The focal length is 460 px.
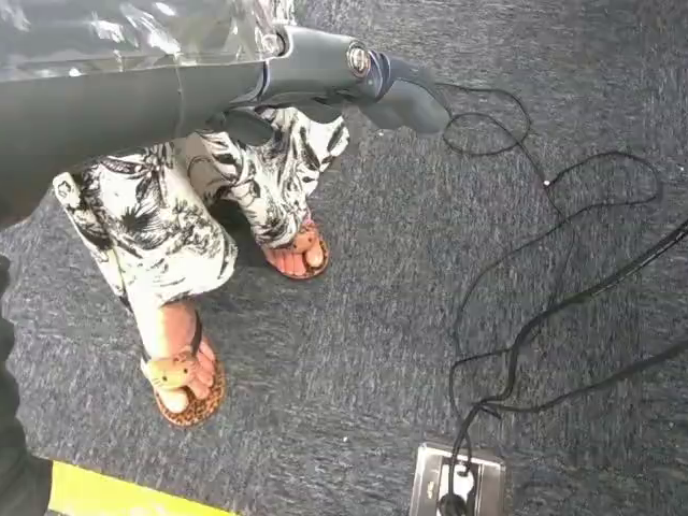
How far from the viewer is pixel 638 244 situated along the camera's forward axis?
2.349 ft

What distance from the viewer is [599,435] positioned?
0.62m

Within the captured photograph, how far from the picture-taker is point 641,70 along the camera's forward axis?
831 mm

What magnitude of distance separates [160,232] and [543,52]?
2.547 feet

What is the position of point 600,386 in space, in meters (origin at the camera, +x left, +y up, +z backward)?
(-0.360, -0.181, -0.645)

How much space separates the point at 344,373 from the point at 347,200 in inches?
11.27

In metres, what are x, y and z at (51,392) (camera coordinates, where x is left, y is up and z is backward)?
(0.459, -0.211, -0.709)

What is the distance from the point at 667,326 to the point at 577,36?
0.55 metres

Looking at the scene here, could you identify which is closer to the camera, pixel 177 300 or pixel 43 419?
pixel 177 300

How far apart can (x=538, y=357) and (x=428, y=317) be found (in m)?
0.17

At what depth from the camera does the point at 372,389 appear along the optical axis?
0.67 meters

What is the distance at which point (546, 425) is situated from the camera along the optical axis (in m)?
0.63

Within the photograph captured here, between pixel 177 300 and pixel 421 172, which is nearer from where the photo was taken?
pixel 177 300

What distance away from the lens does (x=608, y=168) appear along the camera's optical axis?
0.77 meters

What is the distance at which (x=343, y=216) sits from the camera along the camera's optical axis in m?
0.77

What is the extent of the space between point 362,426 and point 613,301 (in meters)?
0.41

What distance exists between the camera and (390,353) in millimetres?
687

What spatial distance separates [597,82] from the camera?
2.713ft

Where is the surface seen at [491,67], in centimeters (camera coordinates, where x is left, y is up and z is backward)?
(-27.4, 35.4, -85.4)

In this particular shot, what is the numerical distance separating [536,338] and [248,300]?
1.450 feet
